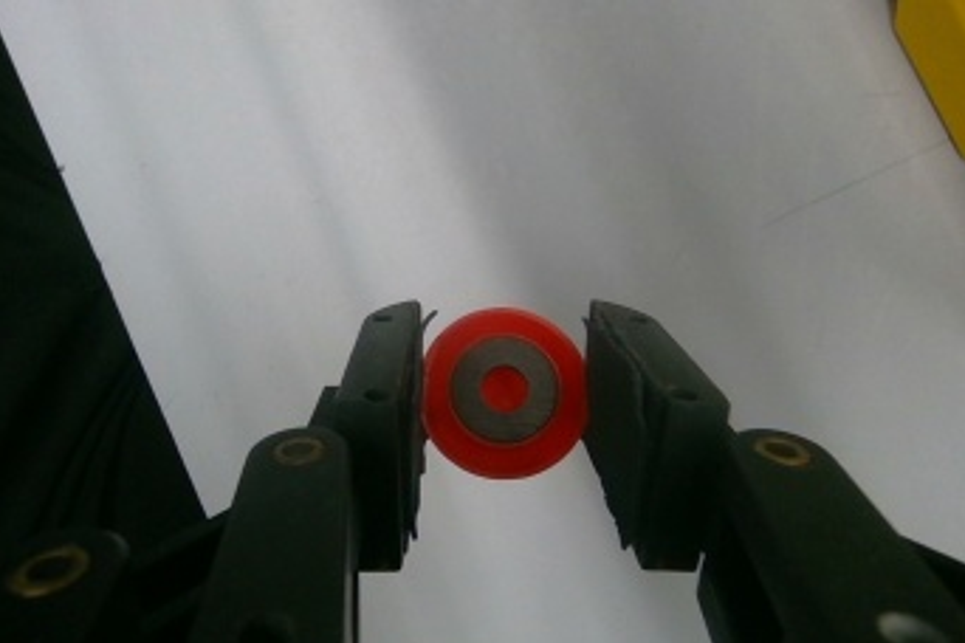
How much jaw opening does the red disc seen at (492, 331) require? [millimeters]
22 mm
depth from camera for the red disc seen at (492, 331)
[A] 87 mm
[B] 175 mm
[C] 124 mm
[A] 87 mm
